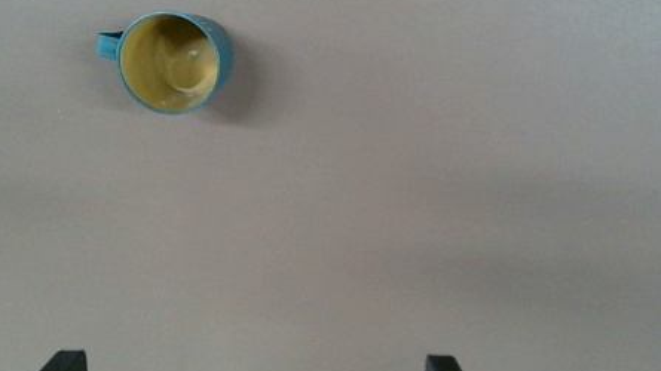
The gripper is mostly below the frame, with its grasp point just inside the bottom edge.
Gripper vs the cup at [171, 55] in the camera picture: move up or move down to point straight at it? up
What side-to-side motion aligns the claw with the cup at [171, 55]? left by 11 centimeters
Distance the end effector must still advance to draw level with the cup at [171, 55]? 40 centimeters
